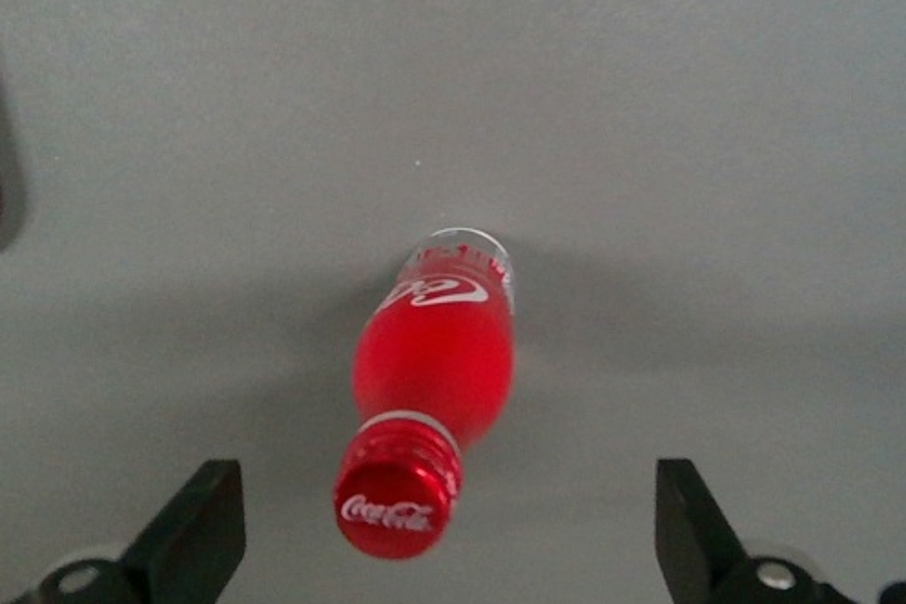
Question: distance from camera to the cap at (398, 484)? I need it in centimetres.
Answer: 15.0cm

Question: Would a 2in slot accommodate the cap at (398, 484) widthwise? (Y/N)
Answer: Y

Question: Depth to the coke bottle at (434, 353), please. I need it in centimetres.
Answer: 20.0cm

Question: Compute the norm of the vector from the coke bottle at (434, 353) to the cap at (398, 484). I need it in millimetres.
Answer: 54mm

